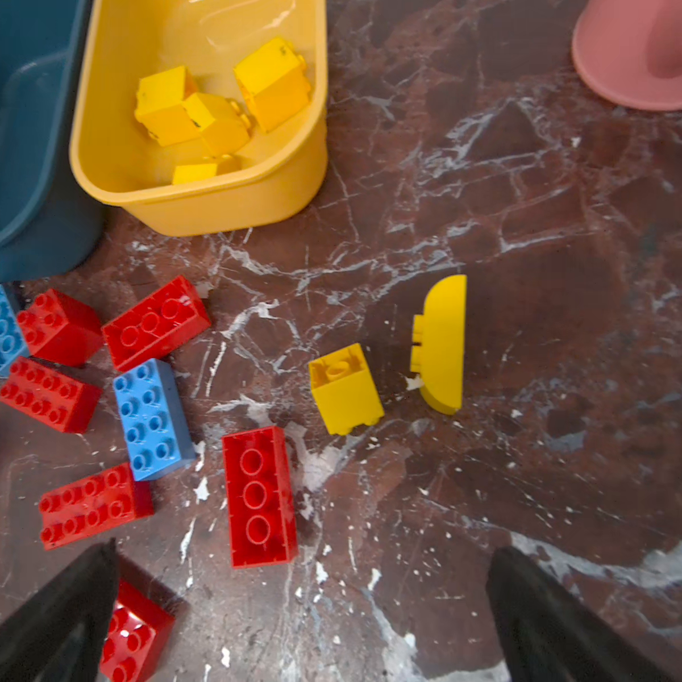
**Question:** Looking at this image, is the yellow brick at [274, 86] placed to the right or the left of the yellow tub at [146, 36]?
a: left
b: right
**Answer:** b: right

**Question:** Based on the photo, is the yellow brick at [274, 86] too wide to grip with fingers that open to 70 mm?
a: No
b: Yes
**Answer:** a: No

